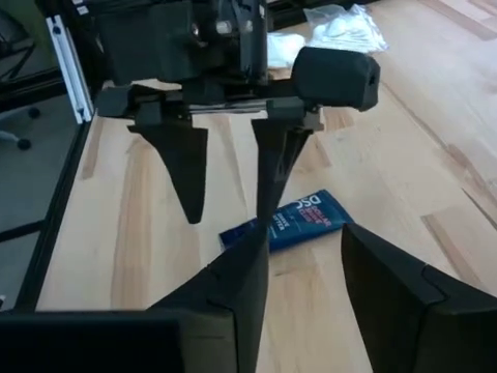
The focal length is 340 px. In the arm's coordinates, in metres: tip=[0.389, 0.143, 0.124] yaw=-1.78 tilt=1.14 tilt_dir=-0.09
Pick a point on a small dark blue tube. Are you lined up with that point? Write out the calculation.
Small dark blue tube: at (287, 222)
Where the gripper would land if it went straight down: (353, 364)
Error right in the picture ~ -0.034 m
Error up in the picture ~ 0.099 m
Picture right, in the arm's axes = (cos(yaw), sin(yaw)) = (cos(-1.78), sin(-1.78)) = (-0.208, -0.978)
Picture up, in the arm's axes = (-sin(yaw), cos(yaw)) = (0.978, -0.208)
Move = error right * picture right + error up * picture up = -0.034 * (-0.208, -0.978) + 0.099 * (0.978, -0.208) = (0.104, 0.013) m
Target = tip + move = (0.389, 0.143) + (0.104, 0.013) = (0.493, 0.156) m
Length of the move = sqrt(0.104**2 + 0.013**2) = 0.105 m
Lined up (within 0.02 m)? 0.105 >= 0.02, so no
